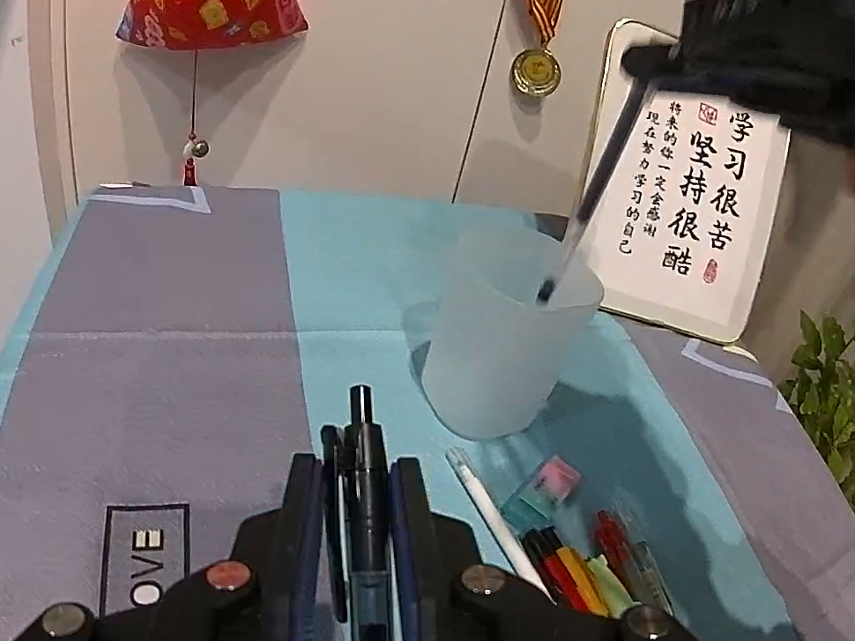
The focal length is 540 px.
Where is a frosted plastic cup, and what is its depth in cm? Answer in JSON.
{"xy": [499, 347], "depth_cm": 24.7}
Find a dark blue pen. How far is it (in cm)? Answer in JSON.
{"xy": [367, 471], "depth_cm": 12.5}
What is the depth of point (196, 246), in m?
0.38
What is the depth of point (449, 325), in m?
0.27
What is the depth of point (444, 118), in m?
0.64
